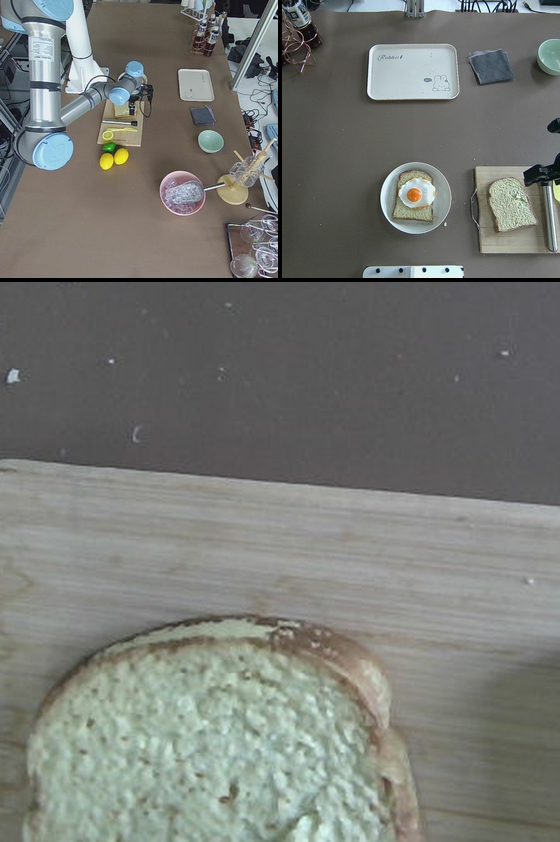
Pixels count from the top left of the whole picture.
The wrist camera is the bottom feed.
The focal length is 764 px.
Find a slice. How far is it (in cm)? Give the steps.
Location: (221, 761)
Edges: (25, 750), (404, 750)
Span in the image = 404 - 25 = 379 px
Real span ≈ 10.7 cm
Distance = focal length · real span / span in the image = 764 · 10.7 / 379 = 21.6 cm
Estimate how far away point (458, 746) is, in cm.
20.8
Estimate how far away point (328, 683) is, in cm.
20.0
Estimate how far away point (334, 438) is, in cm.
22.3
